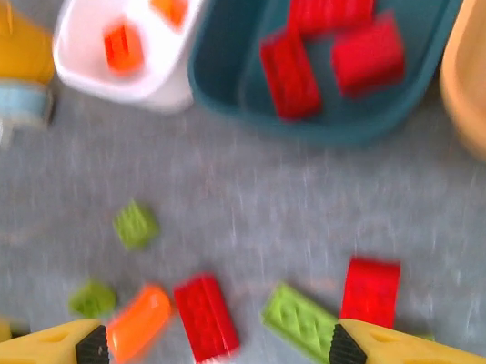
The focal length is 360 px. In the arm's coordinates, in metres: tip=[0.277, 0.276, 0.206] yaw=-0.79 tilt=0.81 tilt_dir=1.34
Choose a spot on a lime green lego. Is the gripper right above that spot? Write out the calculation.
Lime green lego: at (293, 316)
Where the gripper would land: (339, 299)
Error right in the picture ≈ -0.034 m
Error up in the picture ≈ -0.013 m
Picture right, in the arm's axes = (cos(yaw), sin(yaw)) = (cos(-0.79), sin(-0.79)) = (0.704, -0.710)
Picture up, in the arm's axes = (-sin(yaw), cos(yaw)) = (0.710, 0.704)
Move = error right · picture right + error up · picture up = -0.034 · (0.704, -0.710) + (-0.013) · (0.710, 0.704) = (-0.033, 0.015) m
New position = tip + move = (0.277, 0.276) + (-0.033, 0.015) = (0.244, 0.291) m
Length of the move = √((-0.033)² + 0.015²) = 0.036 m
Lined up (within 0.02 m)? 0.036 ≥ 0.02, so no
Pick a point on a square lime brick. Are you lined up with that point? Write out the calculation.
Square lime brick: at (93, 300)
Where the gripper would land: (339, 299)
Error right in the picture ≈ -0.219 m
Error up in the picture ≈ -0.007 m
Picture right, in the arm's axes = (cos(yaw), sin(yaw)) = (cos(-0.79), sin(-0.79)) = (0.704, -0.710)
Picture up, in the arm's axes = (-sin(yaw), cos(yaw)) = (0.710, 0.704)
Move = error right · picture right + error up · picture up = -0.219 · (0.704, -0.710) + (-0.007) · (0.710, 0.704) = (-0.159, 0.151) m
New position = tip + move = (0.277, 0.276) + (-0.159, 0.151) = (0.118, 0.427) m
Length of the move = √((-0.159)² + 0.151²) = 0.219 m
Lined up (within 0.02 m)? 0.219 ≥ 0.02, so no
